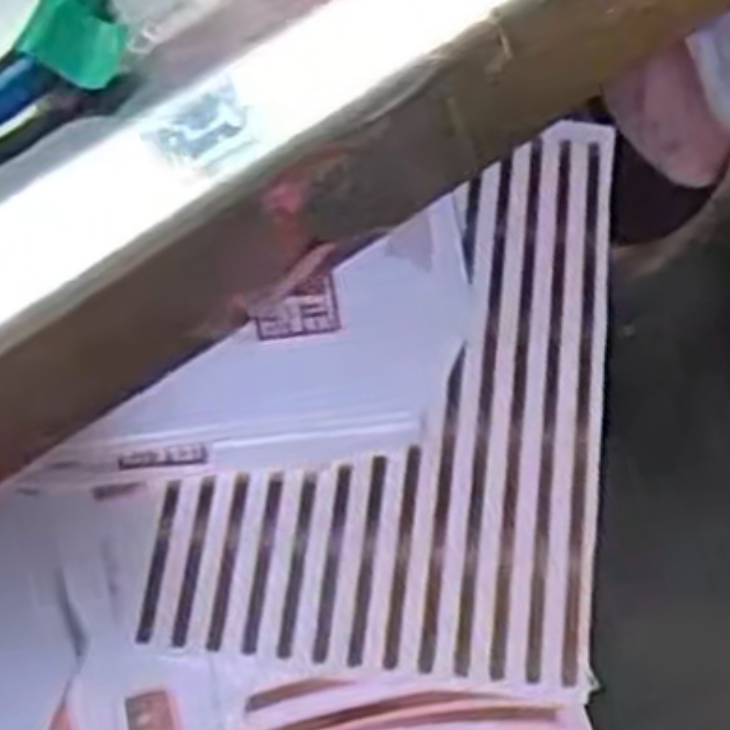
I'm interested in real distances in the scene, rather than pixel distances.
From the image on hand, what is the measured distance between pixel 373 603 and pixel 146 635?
0.257 feet

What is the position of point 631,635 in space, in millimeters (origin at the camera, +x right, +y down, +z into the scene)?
(174, 177, 894)

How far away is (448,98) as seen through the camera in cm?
26.8

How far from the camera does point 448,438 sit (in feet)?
1.665

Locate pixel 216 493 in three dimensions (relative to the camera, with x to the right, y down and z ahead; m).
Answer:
(-0.052, 0.045, 0.490)

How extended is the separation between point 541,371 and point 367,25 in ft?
0.859

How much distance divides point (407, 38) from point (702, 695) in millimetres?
696

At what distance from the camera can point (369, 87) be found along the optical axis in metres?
0.260

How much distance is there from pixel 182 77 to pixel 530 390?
27.0 cm

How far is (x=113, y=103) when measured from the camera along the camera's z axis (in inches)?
10.41

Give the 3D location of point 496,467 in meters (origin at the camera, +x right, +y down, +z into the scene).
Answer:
(0.048, 0.037, 0.504)

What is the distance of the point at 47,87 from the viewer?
0.258 metres

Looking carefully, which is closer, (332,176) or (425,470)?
(332,176)

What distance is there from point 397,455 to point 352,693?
0.087m

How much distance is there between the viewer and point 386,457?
50.4cm

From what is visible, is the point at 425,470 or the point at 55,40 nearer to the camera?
the point at 55,40

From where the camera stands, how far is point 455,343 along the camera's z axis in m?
0.510

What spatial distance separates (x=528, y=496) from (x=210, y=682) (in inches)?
5.11

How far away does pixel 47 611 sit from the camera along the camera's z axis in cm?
46.3

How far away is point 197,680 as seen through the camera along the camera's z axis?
0.467 metres
